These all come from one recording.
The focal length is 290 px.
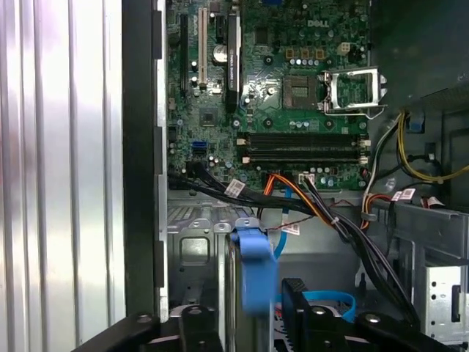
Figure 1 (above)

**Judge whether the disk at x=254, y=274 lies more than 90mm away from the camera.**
Yes

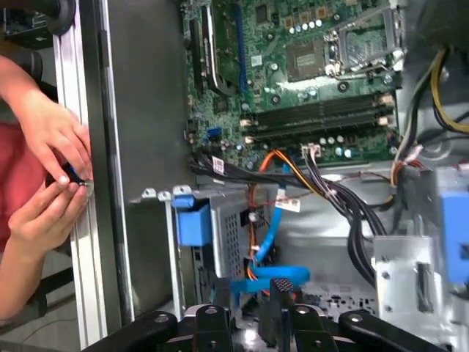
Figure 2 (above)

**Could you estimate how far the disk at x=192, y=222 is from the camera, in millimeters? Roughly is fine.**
Approximately 230mm

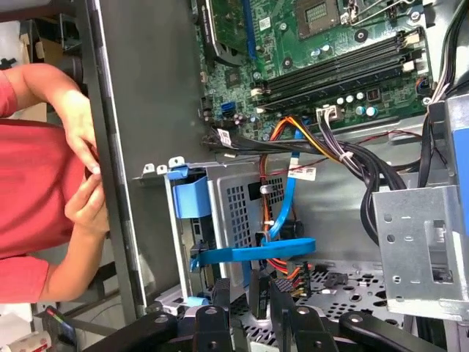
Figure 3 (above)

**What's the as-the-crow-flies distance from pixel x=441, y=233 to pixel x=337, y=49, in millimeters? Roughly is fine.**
Approximately 215mm

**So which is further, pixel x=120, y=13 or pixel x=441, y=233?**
Pixel x=120, y=13

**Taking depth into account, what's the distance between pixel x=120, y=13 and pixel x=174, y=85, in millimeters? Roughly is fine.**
Approximately 90mm

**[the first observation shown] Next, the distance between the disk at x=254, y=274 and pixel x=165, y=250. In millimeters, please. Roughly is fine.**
Approximately 61mm

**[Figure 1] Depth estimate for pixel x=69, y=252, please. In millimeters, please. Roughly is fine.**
Approximately 354mm

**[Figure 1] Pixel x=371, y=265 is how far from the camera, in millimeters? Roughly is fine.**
Approximately 263mm

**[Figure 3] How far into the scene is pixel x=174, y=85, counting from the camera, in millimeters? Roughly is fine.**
Approximately 338mm

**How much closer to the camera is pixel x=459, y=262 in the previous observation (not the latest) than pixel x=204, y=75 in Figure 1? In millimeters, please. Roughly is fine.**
180mm

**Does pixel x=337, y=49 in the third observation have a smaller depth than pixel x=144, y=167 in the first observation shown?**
No

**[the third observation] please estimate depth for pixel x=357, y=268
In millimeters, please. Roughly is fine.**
Approximately 305mm

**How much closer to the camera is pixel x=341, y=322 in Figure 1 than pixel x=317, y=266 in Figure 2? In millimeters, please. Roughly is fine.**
235mm

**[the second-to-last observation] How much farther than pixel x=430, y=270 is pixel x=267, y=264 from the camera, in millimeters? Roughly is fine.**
Approximately 159mm

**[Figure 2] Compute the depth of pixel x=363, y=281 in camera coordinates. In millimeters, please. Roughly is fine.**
Approximately 325mm

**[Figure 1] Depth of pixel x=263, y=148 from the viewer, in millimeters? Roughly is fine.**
Approximately 340mm

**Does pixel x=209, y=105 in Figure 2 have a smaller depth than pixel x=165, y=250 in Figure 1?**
No

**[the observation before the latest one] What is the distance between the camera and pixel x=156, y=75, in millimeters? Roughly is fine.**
Approximately 324mm

